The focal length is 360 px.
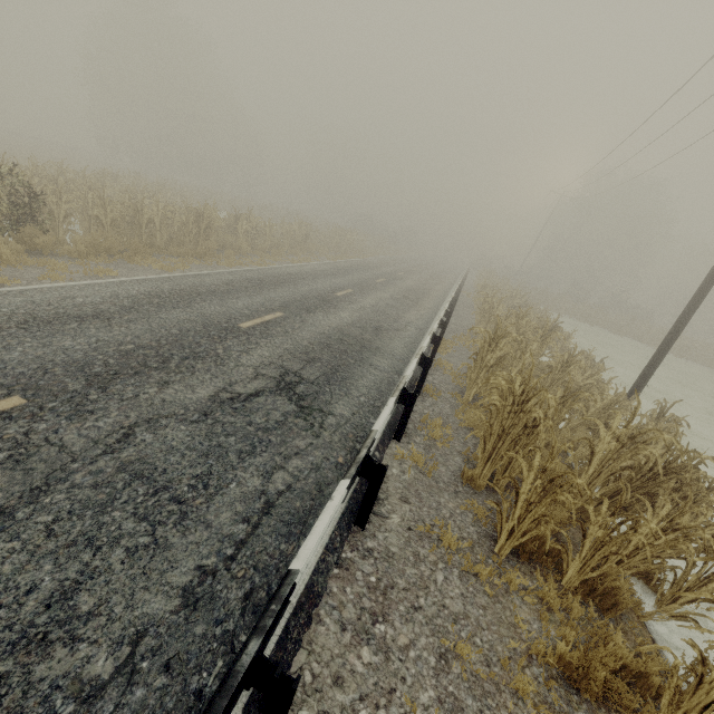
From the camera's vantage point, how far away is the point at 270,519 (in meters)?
3.56

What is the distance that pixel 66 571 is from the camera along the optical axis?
8.55ft

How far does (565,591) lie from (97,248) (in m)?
13.2

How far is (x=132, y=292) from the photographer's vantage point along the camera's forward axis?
7.96 meters

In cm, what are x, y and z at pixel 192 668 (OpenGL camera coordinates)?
(-108, -205, -235)

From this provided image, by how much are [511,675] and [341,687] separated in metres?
1.50

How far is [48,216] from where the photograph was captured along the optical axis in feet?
33.3

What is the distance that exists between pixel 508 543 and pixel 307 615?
2455 millimetres

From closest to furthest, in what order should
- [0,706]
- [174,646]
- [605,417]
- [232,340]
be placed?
[0,706] → [174,646] → [232,340] → [605,417]

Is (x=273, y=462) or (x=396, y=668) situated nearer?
(x=396, y=668)

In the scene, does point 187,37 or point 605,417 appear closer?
point 605,417

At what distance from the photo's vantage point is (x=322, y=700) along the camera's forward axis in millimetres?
2514

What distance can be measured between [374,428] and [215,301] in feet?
20.7

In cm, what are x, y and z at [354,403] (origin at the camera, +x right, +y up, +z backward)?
(-5, -80, -620)

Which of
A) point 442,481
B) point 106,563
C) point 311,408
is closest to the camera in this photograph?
point 106,563

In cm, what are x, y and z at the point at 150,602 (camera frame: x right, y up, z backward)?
(-151, -179, -260)

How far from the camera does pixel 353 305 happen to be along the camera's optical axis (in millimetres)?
12359

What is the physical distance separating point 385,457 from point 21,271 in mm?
8949

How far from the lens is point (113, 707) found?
208cm

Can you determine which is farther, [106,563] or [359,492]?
[359,492]

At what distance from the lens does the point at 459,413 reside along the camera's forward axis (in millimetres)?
7129
